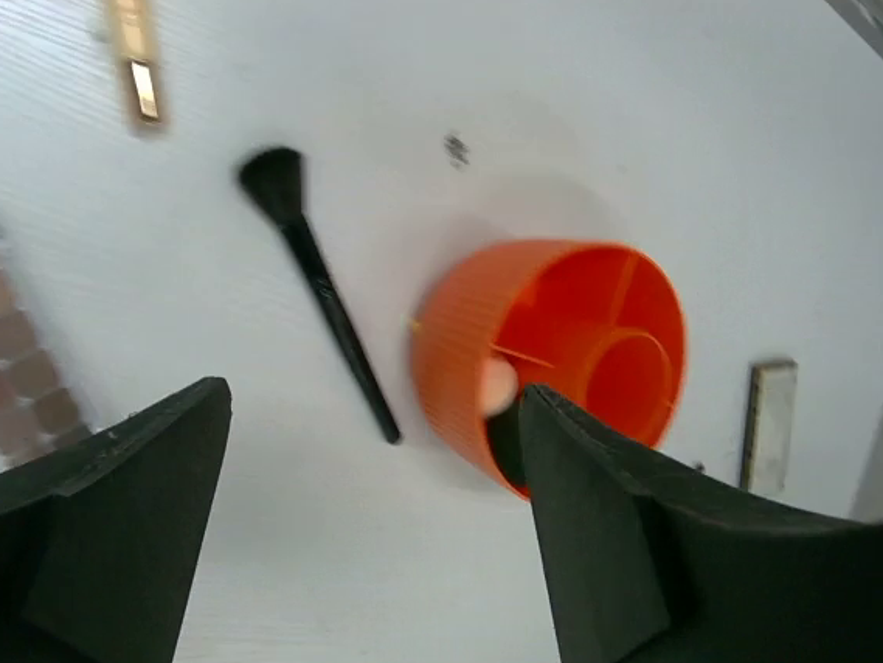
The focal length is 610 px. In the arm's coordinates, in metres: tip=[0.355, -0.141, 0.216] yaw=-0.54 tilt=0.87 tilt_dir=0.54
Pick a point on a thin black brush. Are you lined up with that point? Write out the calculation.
Thin black brush: pixel (270, 177)
Going straight down, the gripper lands at: (204, 307)
Gap right in the image ≈ 0.033 m
Gap up in the image ≈ 0.068 m
Image right, in the arm's axes = (cos(yaw), sin(yaw)) = (cos(-0.54), sin(-0.54)) = (0.858, -0.514)
Image up, in the arm's axes = (-sin(yaw), cos(yaw)) = (0.514, 0.858)
Move = gap right * image right + gap up * image up = 0.033 * (0.858, -0.514) + 0.068 * (0.514, 0.858) = (0.063, 0.041) m
Goal = tip + move = (0.355, -0.141) + (0.063, 0.041) = (0.418, -0.100) m
Distance to move = sqrt(0.063^2 + 0.041^2) = 0.075 m
Lined up (within 0.02 m)? 0.075 >= 0.02, so no
